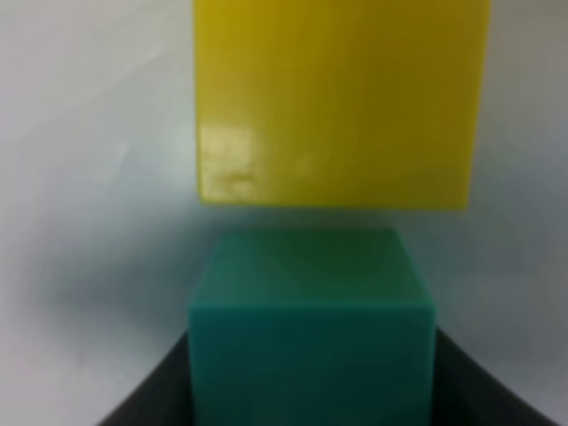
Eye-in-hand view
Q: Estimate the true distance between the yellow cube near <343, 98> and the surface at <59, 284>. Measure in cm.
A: 8.9
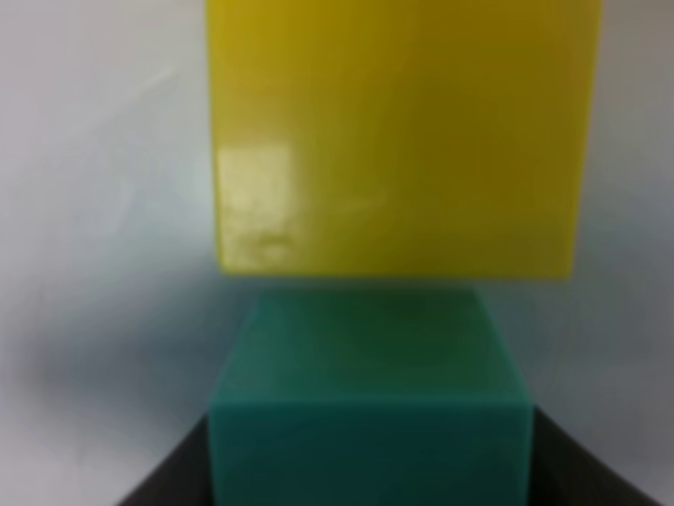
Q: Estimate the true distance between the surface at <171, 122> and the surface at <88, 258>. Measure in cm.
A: 3.1
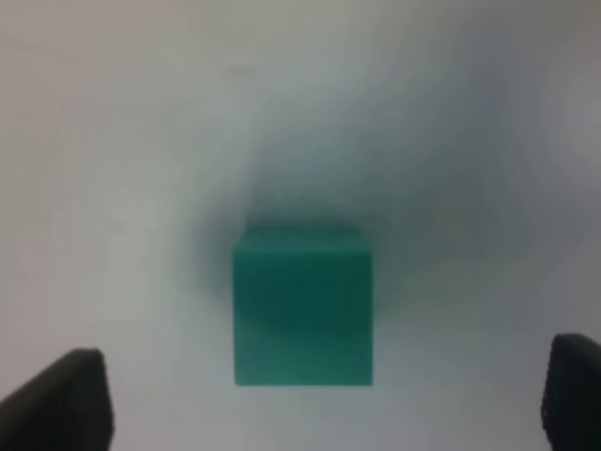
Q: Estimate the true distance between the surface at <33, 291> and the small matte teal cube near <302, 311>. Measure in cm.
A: 8.8
